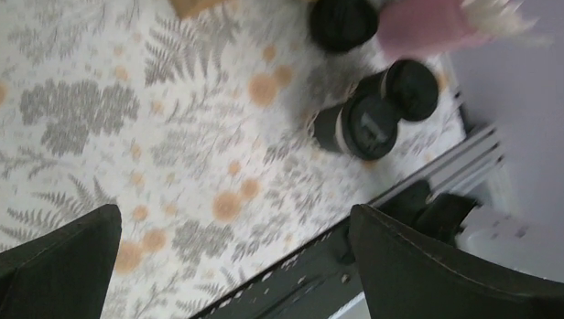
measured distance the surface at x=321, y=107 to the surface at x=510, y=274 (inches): 21.2
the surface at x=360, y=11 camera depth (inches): 23.5
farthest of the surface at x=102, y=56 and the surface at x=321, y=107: surface at x=321, y=107
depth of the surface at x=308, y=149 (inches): 23.7
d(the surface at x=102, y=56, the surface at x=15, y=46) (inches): 3.6
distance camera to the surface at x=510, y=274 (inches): 3.4
